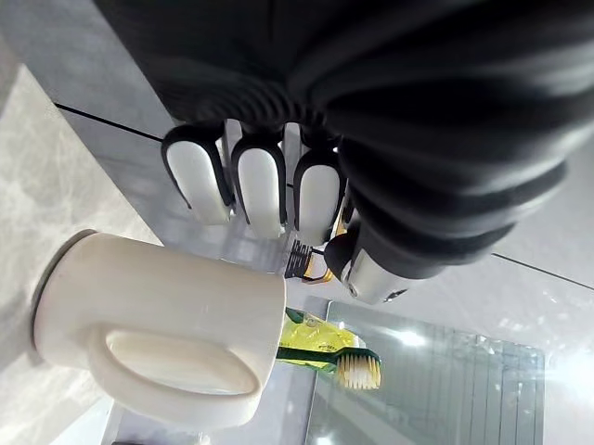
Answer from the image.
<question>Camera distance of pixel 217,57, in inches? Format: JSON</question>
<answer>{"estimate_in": 2.4}</answer>
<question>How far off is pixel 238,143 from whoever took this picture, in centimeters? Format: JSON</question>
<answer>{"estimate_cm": 8.9}</answer>
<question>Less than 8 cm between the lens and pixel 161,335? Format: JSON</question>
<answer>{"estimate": false}</answer>
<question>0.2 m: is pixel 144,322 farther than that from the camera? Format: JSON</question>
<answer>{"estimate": false}</answer>
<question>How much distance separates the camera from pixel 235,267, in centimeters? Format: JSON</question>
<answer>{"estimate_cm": 16.8}</answer>
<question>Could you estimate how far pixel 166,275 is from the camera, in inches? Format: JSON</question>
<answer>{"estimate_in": 5.7}</answer>
